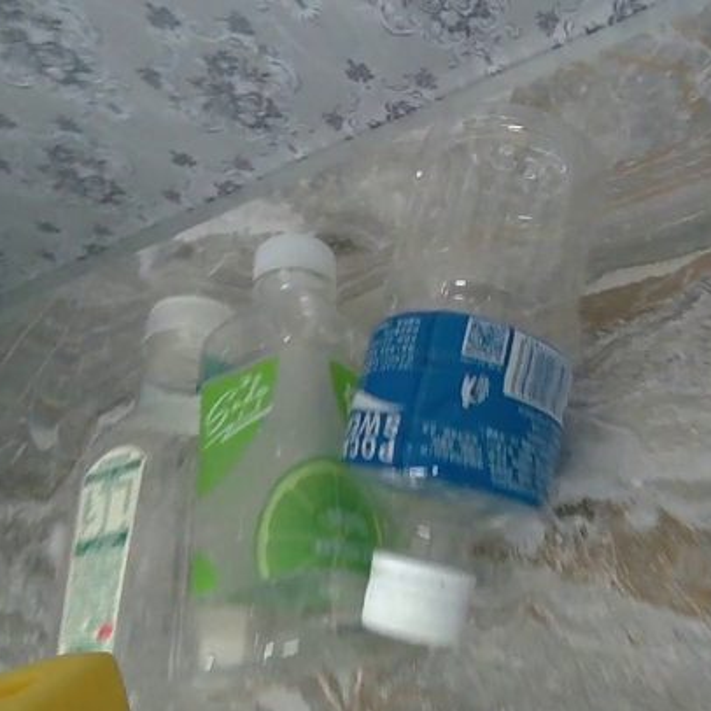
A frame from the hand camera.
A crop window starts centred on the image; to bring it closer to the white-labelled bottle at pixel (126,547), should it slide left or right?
left
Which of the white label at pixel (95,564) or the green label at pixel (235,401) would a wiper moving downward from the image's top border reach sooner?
the green label
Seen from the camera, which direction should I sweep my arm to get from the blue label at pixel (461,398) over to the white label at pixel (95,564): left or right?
left
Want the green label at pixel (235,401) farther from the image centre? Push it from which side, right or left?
right
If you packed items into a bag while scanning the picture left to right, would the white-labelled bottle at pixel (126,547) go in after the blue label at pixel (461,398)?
no
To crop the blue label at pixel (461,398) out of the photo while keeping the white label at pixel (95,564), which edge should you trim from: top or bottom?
top
